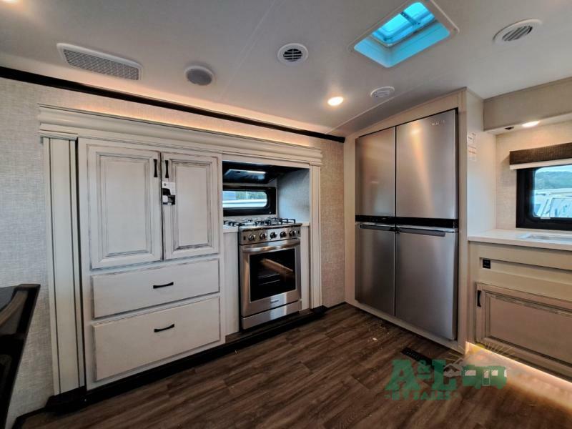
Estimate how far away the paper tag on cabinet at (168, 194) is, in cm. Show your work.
Edge pixels: (168, 181), (168, 205)
Actual size ≈ 18.5 cm
Apparent size = 205 - 181 = 24 px
Focal length ≈ 230 px
Depth = focal length × actual size / apparent size = 230 × 18.5 / 24 = 177.3 cm
